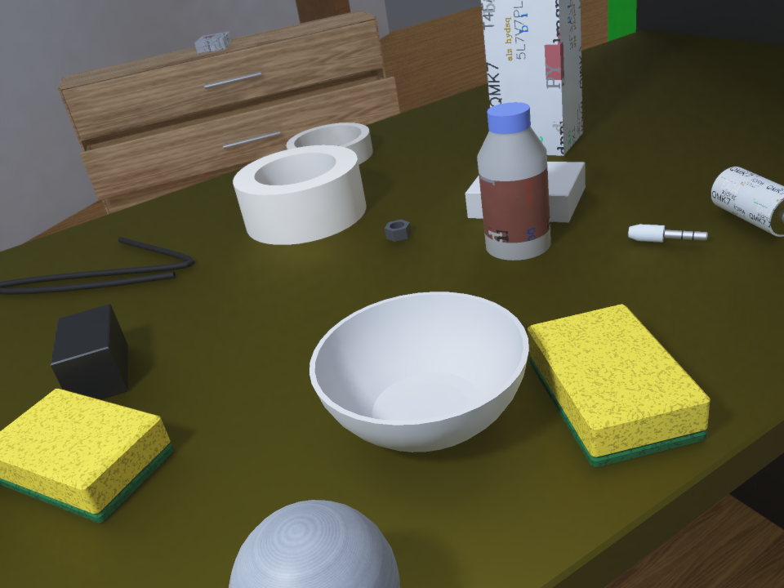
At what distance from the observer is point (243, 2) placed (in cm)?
388.1

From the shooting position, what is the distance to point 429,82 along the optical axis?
3994mm

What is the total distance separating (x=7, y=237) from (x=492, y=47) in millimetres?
2687

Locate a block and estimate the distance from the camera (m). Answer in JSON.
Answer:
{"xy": [91, 354], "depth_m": 0.455}

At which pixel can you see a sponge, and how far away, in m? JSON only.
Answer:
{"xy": [82, 452], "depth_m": 0.385}

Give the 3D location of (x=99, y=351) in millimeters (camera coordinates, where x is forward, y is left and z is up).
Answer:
(456, 186, -37)

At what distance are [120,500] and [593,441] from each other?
24.9 centimetres

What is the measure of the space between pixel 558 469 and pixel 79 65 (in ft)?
10.483

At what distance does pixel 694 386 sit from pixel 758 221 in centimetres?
21.9

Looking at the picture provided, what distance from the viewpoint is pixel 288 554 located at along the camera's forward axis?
258 mm

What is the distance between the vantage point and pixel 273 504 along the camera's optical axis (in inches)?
14.53

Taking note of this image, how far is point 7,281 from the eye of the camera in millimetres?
643

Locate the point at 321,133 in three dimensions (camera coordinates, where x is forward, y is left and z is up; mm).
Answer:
(827, 82, 185)

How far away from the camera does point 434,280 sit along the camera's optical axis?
53.8 cm

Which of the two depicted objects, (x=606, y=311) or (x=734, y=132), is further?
(x=734, y=132)

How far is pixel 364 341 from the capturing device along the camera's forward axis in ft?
1.419

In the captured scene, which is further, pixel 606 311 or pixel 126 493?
pixel 606 311

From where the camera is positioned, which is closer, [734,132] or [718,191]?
[718,191]

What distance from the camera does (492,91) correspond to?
705 millimetres
